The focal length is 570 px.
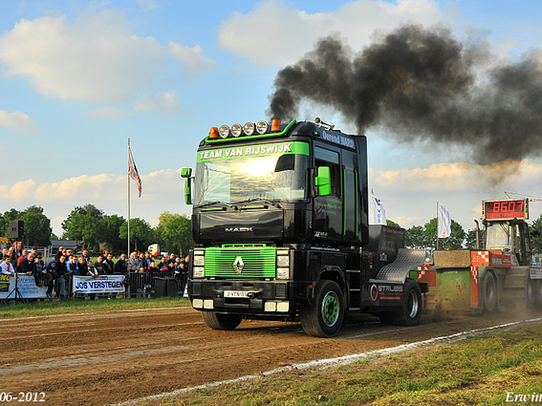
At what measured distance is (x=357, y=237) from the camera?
35.1 feet

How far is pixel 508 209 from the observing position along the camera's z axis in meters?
19.2

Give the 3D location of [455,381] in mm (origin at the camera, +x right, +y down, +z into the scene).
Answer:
(2041, 1977, 6282)

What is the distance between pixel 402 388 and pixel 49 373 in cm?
397

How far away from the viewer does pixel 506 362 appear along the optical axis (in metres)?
7.41

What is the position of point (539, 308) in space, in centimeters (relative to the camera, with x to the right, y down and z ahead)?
(876, 343, 1846)

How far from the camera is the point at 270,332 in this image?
35.3ft

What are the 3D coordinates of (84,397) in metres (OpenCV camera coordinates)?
(-1.79, 1.87, 5.51)

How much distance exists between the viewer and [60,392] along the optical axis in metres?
5.72

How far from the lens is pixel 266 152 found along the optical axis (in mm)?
9761

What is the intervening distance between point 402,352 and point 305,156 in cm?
349

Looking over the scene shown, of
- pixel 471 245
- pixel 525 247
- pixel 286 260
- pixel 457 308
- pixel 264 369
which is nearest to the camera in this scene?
pixel 264 369

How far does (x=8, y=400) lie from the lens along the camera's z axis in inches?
211

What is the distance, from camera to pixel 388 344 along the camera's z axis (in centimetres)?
937

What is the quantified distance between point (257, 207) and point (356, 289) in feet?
8.62

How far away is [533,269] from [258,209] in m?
12.7

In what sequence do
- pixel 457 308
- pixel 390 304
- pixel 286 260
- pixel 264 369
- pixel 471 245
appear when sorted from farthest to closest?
1. pixel 471 245
2. pixel 457 308
3. pixel 390 304
4. pixel 286 260
5. pixel 264 369

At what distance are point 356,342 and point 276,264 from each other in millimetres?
1894

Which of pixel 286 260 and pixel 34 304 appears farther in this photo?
pixel 34 304

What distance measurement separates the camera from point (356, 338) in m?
10.0

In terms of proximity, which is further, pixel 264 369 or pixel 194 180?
pixel 194 180

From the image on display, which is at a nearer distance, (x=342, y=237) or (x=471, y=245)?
(x=342, y=237)

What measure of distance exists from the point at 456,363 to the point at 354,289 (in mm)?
3371
